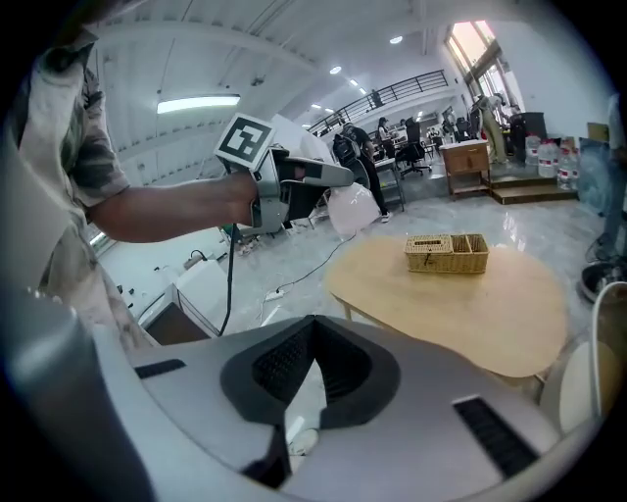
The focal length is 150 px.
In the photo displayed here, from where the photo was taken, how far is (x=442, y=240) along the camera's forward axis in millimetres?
494

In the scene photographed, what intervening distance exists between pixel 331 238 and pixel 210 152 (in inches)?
174.90

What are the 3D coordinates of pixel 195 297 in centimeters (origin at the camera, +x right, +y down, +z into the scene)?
(-205.1, 89.0, 206.2)

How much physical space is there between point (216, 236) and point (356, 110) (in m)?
9.193

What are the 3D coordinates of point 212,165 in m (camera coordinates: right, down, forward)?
(-3.402, -2.660, 3.966)

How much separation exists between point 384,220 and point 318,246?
46.37 inches

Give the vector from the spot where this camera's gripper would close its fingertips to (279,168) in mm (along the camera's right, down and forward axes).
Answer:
(-40, -156, 74)

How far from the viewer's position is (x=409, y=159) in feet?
8.400

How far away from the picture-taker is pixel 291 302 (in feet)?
5.184

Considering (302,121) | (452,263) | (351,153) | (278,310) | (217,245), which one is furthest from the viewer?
(302,121)

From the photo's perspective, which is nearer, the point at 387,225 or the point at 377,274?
the point at 377,274

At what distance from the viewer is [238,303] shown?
201.2 cm

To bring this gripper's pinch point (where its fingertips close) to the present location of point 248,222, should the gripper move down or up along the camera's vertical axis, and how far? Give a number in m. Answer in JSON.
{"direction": "up", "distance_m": 0.088}

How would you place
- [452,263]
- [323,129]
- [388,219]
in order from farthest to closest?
[323,129] > [388,219] > [452,263]

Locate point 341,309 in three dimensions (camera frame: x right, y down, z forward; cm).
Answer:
(23.0, 55.6, 122.6)

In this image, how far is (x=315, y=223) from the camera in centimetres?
381.6

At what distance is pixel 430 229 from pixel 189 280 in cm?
363.5

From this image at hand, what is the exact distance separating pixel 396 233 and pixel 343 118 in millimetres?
8335

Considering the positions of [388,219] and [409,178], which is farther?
[409,178]

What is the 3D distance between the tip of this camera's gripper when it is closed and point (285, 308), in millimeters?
1591

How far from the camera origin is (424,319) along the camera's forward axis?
399mm

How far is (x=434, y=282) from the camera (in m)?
0.484

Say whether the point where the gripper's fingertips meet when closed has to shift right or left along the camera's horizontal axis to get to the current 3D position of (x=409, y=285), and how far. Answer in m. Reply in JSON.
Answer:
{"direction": "right", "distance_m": 0.397}

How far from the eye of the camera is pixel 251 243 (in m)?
4.897

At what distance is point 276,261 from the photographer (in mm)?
2753

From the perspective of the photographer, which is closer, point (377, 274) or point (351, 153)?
point (377, 274)

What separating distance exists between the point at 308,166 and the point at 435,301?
58.5 centimetres
